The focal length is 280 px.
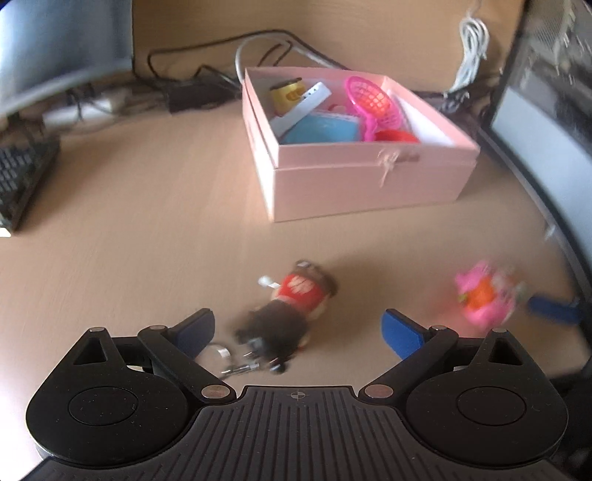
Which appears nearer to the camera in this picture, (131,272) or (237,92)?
(131,272)

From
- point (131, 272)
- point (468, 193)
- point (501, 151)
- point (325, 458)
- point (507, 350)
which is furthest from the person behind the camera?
point (501, 151)

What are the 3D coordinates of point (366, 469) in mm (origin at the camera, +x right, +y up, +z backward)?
(13, -41, -37)

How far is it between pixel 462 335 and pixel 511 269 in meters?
0.107

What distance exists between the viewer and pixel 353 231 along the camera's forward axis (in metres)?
0.219

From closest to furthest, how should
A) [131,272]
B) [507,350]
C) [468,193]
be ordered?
[507,350] → [131,272] → [468,193]

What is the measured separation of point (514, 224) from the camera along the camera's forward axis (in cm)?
25.4

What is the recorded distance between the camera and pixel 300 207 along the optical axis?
0.210m

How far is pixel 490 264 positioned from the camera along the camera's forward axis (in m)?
0.210

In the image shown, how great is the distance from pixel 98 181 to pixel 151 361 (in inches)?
9.87

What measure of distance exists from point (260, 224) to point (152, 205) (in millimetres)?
100

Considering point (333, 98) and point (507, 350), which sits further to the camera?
point (333, 98)

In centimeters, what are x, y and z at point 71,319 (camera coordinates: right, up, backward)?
(-16.2, -5.3, -14.4)

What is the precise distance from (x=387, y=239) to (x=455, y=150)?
0.101 m

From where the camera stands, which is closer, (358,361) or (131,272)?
(358,361)

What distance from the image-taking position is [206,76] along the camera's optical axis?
1.149ft

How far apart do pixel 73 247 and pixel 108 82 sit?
1.175 ft

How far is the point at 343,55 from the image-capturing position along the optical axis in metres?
0.361

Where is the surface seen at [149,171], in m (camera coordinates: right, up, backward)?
(-0.150, 0.075, -0.248)

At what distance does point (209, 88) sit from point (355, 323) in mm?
352

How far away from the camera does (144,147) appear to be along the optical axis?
276mm

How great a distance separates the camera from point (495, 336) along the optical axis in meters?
0.078

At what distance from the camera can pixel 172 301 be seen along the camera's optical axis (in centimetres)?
16.7
